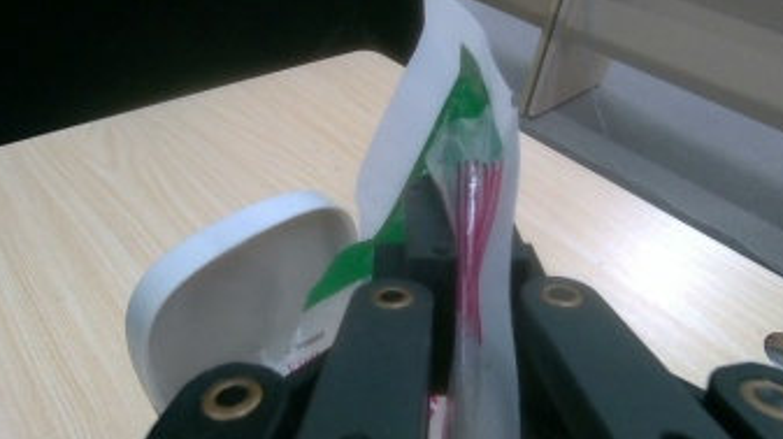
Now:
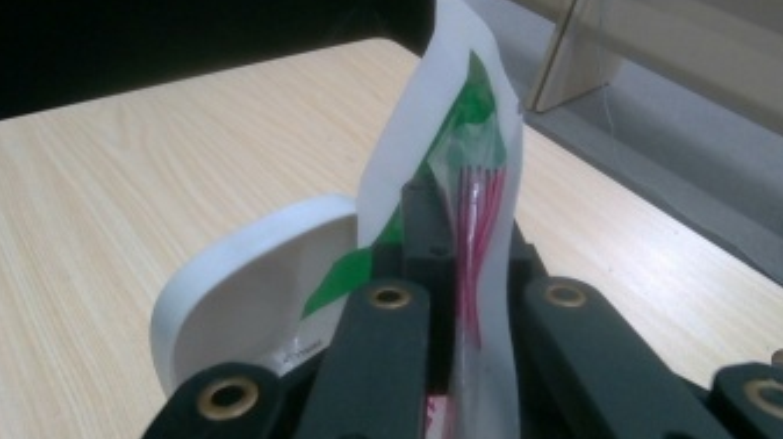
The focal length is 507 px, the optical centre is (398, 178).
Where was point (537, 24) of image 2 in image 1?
[524, 30]
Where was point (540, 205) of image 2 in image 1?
[534, 207]
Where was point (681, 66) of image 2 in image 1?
[669, 63]
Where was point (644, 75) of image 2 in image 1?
[634, 75]
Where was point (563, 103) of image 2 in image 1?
[554, 107]
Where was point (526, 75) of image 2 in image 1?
[516, 81]
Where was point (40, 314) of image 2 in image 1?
[33, 335]
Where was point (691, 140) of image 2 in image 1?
[684, 137]
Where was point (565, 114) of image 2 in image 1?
[557, 118]
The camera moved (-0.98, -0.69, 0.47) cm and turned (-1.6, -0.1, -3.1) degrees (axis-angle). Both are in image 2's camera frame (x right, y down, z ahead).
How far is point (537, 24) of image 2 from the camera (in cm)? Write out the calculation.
Same point in image 1: (524, 30)
Lens distortion: small
Without the rotation = (524, 30) rotated by (1.6, 0.1, 3.1) degrees = (534, 22)
Shift in x = 534 - 537 = -3 px, too small to triangulate
Depth by eye ≈ 208.2 cm
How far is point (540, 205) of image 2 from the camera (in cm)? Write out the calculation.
Same point in image 1: (534, 207)
Lens distortion: small
Without the rotation = (534, 207) rotated by (1.6, 0.1, 3.1) degrees = (533, 200)
Shift in x = 533 - 540 = -7 px, too small to triangulate
Depth by eye ≈ 44.6 cm
